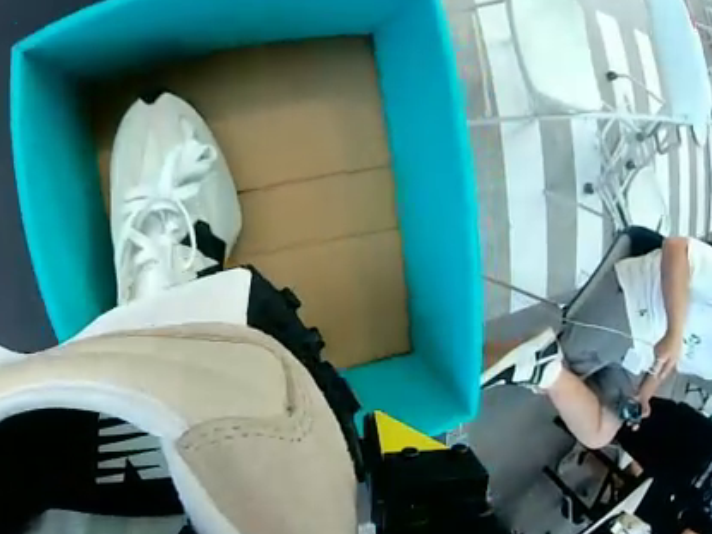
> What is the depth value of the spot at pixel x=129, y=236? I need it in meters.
Its depth is about 0.216m.
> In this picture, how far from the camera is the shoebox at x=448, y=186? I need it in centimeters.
The camera is 25.2cm from the shoebox at x=448, y=186.
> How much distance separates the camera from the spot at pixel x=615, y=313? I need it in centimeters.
86.6cm from the camera.
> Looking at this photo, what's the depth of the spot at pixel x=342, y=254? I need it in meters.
0.359m.
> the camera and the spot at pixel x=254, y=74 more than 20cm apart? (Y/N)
Y
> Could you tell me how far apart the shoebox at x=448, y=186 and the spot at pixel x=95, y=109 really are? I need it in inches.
Close to 13.1in.
